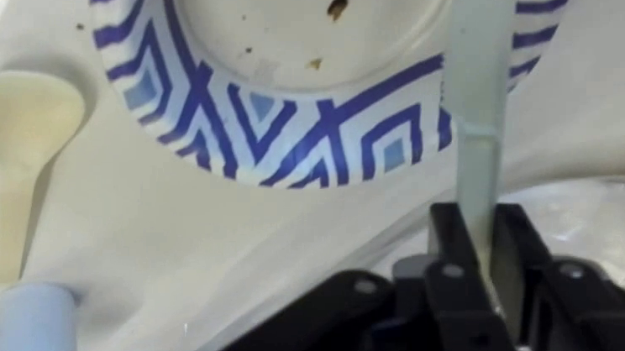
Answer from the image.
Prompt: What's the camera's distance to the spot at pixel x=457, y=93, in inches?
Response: It's about 6 inches away.

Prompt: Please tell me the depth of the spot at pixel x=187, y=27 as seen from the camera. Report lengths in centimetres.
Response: 22 centimetres, roughly.

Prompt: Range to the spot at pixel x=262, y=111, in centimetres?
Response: Looks like 24 centimetres.

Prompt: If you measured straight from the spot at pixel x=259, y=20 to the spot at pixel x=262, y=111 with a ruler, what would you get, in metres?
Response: 0.04 metres or so.

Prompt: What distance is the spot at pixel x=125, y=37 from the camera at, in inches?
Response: Somewhere near 7 inches.

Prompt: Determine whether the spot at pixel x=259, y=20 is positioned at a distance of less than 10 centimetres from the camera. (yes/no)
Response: no

